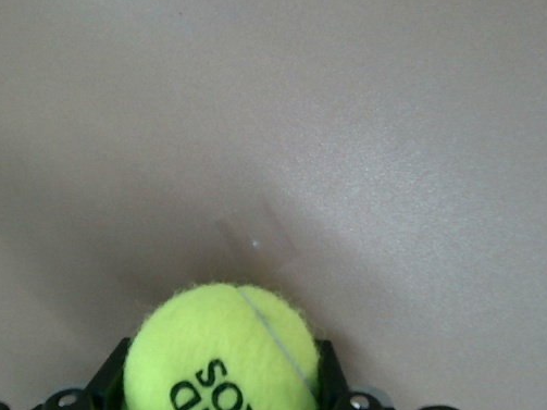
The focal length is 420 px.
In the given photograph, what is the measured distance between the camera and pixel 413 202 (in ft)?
0.57

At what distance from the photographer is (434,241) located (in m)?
0.17

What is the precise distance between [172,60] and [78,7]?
0.166 ft

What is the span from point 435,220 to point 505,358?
61 millimetres

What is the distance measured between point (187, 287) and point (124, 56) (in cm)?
10.5

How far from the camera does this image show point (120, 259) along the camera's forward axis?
0.18 m

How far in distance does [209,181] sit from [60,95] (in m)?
0.08

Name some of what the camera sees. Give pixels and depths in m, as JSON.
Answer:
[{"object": "ball", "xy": [222, 369], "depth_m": 0.111}]

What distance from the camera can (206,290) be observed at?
0.428 ft

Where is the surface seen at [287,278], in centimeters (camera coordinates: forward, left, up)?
(17.5, -0.6, -3.1)

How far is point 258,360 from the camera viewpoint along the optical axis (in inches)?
4.48

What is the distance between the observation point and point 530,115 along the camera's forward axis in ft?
0.57

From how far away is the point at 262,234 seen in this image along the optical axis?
0.18m

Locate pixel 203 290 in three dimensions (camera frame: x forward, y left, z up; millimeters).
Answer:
(131, 22, -27)

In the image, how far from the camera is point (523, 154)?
0.567 ft
